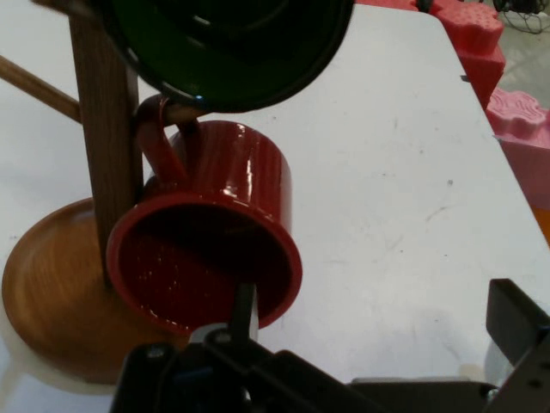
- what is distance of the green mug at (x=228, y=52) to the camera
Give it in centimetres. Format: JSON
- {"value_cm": 23.6}
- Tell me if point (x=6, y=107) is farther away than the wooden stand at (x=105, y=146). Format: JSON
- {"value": true}
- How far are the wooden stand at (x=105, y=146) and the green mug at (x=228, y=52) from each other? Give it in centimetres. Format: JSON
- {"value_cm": 7.8}
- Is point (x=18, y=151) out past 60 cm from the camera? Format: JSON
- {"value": false}
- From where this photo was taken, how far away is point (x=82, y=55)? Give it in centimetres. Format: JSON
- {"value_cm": 22.3}
